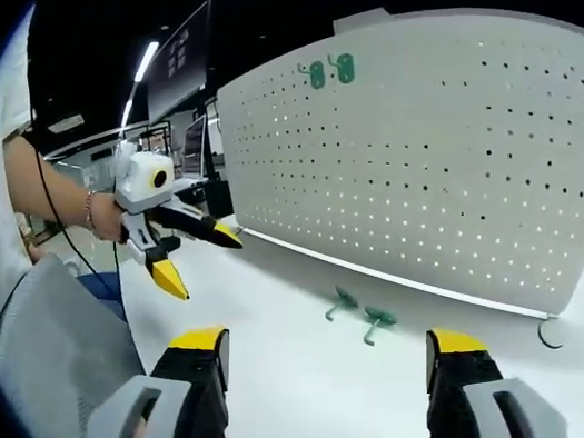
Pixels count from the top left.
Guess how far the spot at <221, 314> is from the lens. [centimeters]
31.9
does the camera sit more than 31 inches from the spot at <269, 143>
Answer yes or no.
no
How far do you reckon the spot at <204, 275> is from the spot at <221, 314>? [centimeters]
13.2
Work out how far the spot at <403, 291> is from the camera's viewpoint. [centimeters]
30.4
